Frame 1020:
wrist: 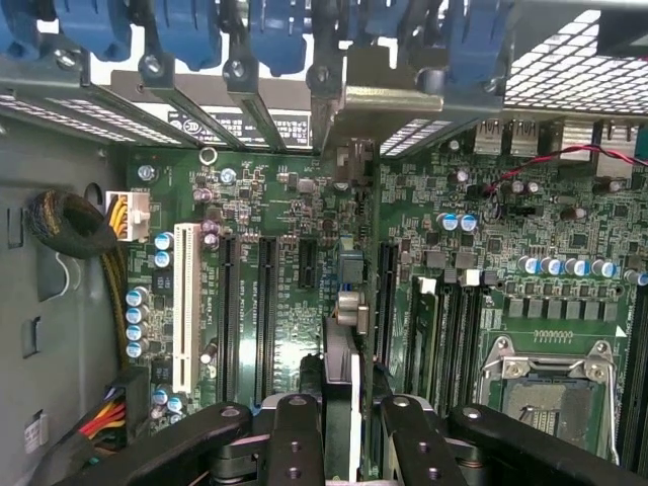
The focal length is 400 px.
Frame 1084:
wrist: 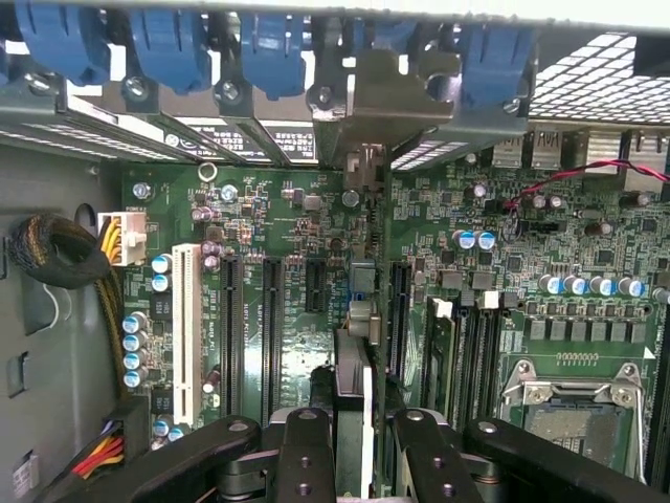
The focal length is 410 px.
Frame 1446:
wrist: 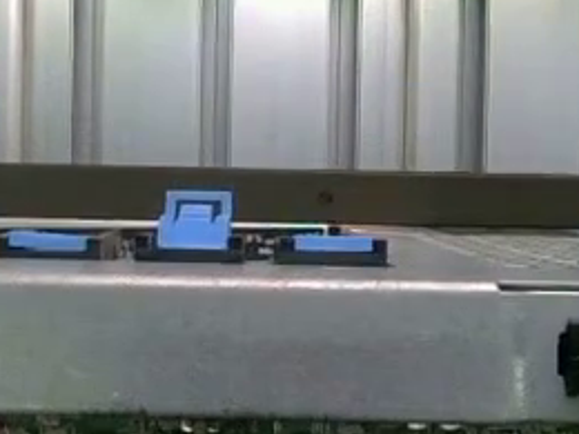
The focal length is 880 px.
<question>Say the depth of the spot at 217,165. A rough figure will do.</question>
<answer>Roughly 11 inches.</answer>
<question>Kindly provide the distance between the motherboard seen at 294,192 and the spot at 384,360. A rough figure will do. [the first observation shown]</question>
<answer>Roughly 4 inches.</answer>
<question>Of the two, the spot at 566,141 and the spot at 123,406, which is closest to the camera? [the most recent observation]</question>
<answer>The spot at 123,406.</answer>
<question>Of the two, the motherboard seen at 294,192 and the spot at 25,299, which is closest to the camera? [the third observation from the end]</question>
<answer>The spot at 25,299.</answer>
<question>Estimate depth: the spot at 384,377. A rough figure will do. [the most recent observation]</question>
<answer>Roughly 4 inches.</answer>
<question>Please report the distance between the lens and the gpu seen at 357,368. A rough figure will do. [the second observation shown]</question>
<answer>Roughly 5 inches.</answer>
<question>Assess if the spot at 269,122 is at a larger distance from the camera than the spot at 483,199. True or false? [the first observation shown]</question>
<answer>False.</answer>
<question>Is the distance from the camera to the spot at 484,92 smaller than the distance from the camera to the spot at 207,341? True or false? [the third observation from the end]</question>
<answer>True.</answer>
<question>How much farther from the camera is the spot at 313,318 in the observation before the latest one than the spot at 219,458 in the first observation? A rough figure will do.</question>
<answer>5 inches.</answer>
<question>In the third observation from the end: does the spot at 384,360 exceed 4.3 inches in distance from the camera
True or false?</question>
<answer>True.</answer>
